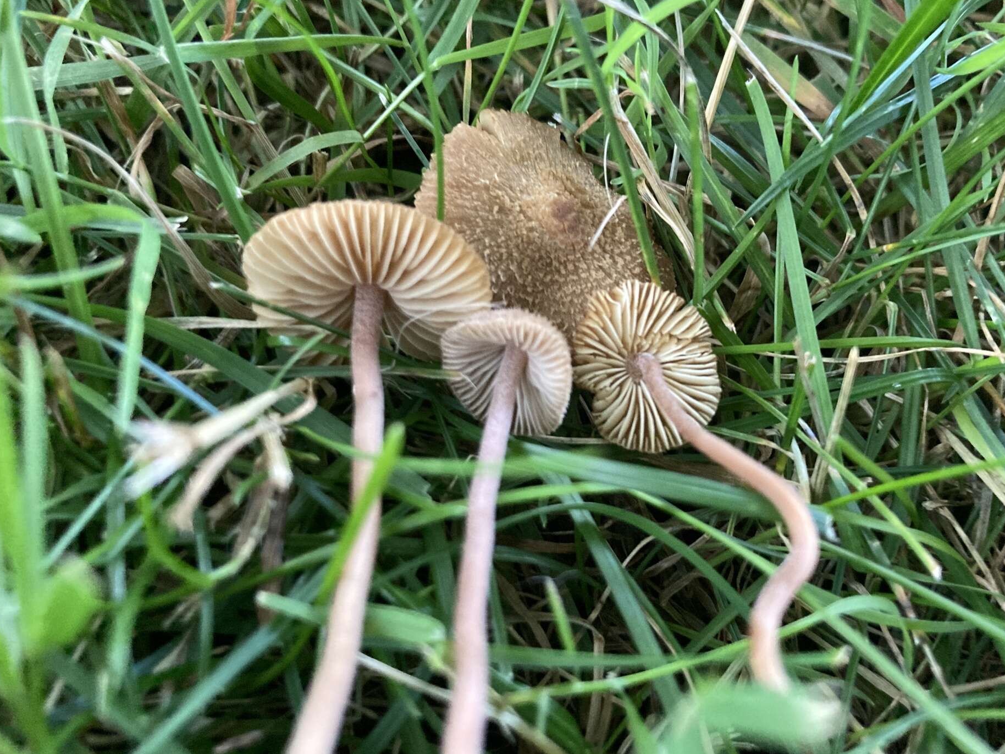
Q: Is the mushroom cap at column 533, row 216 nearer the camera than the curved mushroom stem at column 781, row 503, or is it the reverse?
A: The curved mushroom stem
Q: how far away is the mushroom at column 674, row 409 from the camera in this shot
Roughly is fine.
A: 0.13 m
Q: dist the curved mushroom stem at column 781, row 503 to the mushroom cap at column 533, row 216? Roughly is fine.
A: 0.06 m
